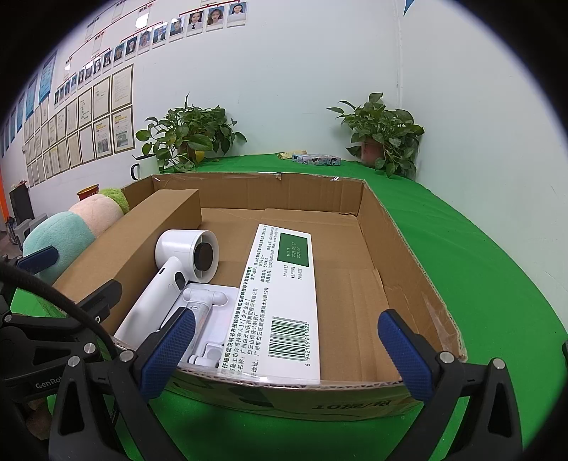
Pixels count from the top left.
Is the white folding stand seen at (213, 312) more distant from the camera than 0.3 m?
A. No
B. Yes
A.
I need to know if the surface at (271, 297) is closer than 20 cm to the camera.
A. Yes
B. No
A.
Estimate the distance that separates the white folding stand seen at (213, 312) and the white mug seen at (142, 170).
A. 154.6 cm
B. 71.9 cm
B.
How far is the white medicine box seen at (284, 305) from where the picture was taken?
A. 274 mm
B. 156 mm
B.
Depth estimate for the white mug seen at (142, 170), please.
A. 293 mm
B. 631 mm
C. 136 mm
B.
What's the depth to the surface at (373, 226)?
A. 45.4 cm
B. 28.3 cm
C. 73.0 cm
B.
